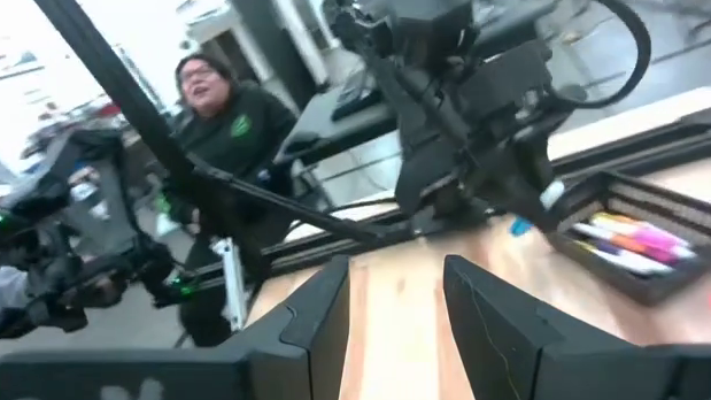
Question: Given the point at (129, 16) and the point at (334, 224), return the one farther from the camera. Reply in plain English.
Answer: The point at (129, 16) is farther.

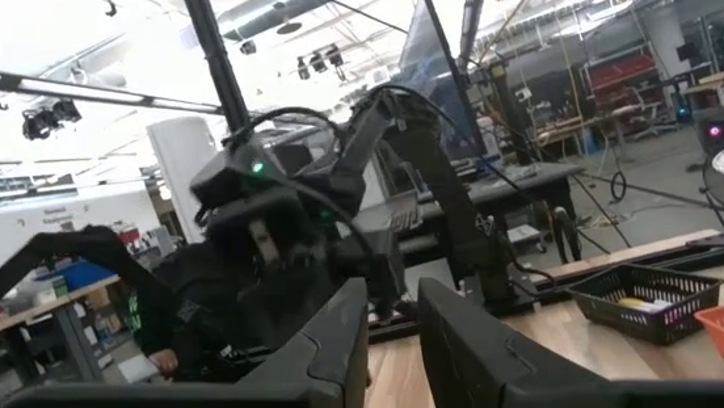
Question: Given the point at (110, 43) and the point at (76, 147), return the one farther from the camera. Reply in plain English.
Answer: The point at (76, 147) is farther.

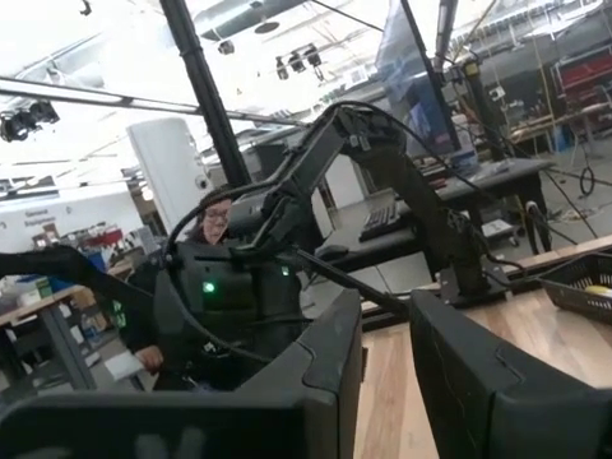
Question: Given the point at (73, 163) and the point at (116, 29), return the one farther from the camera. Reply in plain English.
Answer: The point at (73, 163) is farther.

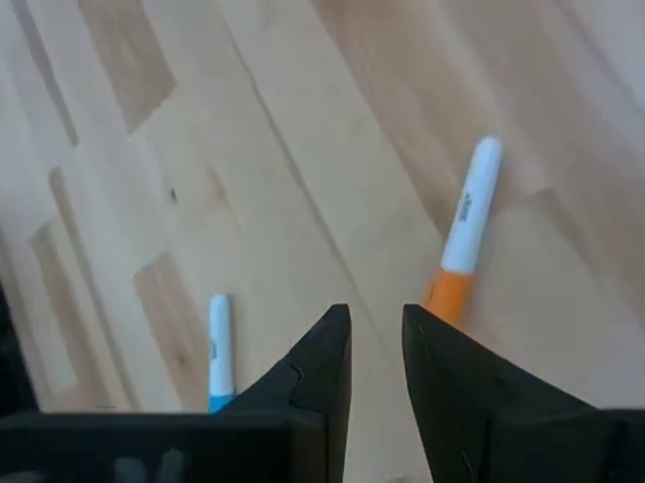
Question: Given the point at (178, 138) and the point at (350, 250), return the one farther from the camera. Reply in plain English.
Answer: The point at (178, 138) is farther.

